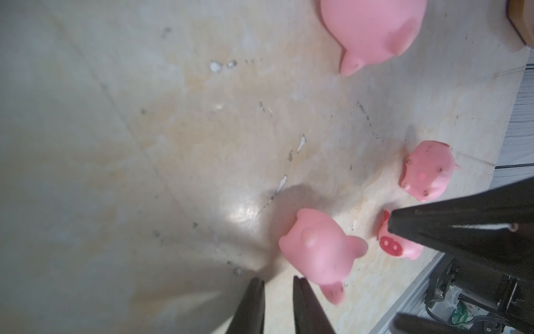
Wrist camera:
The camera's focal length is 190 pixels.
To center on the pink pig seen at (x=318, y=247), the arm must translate right.
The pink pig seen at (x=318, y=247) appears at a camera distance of 81 mm.
